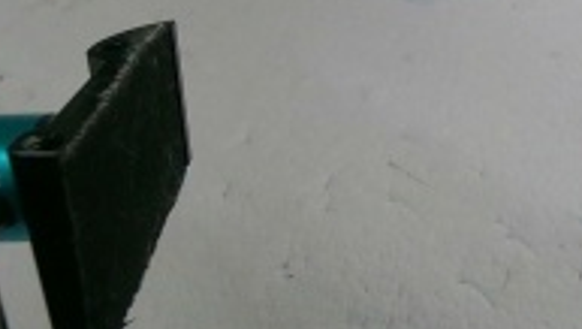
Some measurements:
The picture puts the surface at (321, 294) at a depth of 171 mm.
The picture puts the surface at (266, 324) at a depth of 167 mm.
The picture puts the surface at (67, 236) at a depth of 79 mm.
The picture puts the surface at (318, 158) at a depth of 194 mm.
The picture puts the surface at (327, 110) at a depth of 203 mm.
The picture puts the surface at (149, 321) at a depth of 169 mm.
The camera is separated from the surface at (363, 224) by 181 mm.
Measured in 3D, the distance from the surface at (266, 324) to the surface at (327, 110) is 69 mm.
